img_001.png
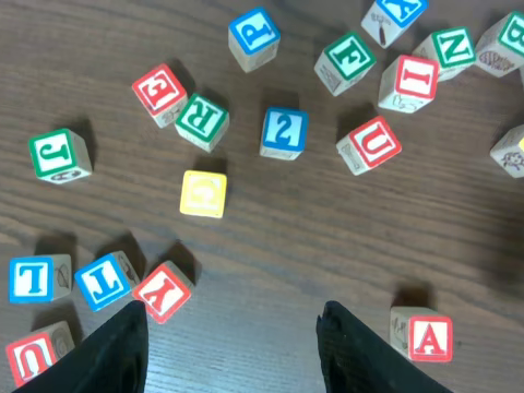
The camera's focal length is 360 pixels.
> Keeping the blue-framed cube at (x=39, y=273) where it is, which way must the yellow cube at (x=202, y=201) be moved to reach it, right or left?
left
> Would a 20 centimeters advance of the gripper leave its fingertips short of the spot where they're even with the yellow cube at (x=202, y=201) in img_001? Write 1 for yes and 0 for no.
0
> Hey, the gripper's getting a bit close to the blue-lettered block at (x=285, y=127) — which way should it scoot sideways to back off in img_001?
left
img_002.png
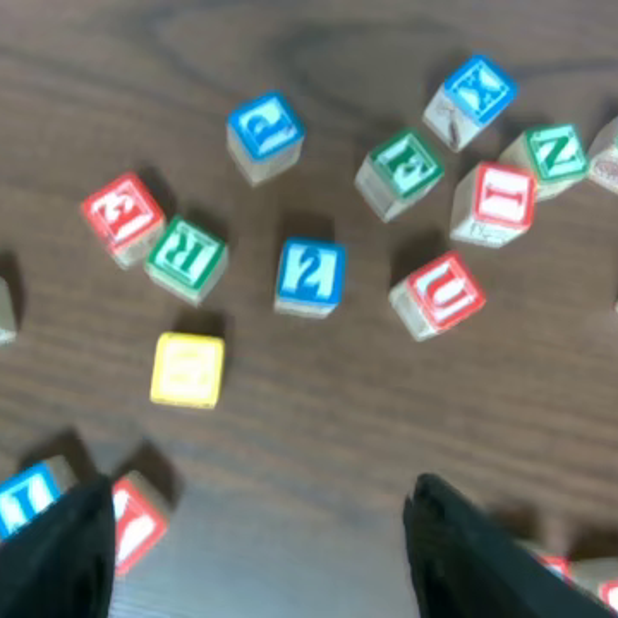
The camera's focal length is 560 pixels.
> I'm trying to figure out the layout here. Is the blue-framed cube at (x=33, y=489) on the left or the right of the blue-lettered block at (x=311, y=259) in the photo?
left
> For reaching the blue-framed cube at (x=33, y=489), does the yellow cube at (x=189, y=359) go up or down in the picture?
down
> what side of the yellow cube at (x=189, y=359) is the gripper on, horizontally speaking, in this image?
right
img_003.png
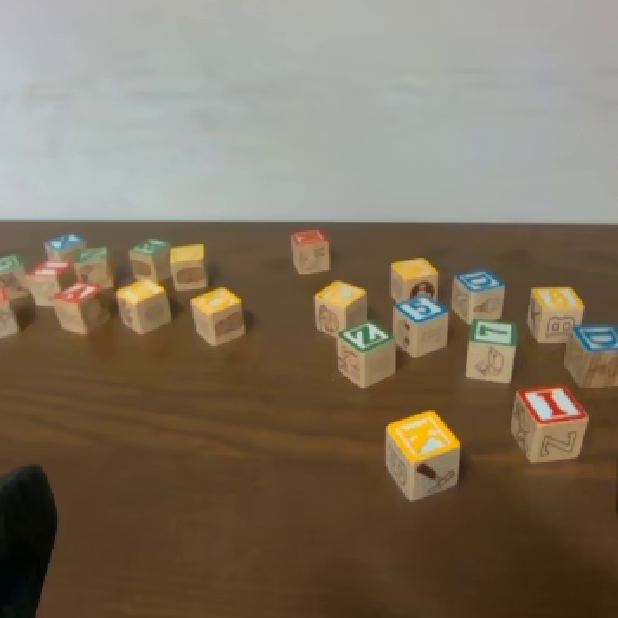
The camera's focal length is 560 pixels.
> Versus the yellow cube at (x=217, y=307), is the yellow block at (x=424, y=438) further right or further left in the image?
right
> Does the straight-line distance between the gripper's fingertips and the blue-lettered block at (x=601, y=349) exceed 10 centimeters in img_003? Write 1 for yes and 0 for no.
1
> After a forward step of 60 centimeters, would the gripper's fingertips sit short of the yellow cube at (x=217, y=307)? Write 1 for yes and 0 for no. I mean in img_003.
0
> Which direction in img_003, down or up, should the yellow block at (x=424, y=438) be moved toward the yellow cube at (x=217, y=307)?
up
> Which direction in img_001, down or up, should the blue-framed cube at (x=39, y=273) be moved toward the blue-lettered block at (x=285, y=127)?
up
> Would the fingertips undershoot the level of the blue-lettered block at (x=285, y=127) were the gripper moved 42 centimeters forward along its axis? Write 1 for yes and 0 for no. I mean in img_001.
0
